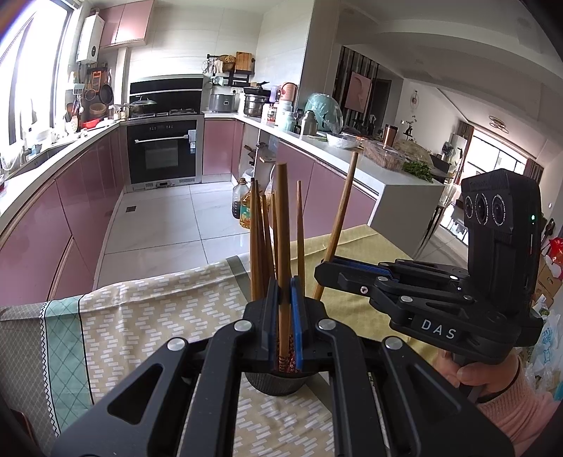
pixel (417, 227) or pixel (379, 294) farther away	pixel (417, 227)
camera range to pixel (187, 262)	133 centimetres
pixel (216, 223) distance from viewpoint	175 centimetres
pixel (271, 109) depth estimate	170 centimetres
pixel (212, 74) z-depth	206 centimetres
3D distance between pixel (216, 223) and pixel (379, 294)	174 centimetres
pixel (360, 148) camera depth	113 centimetres
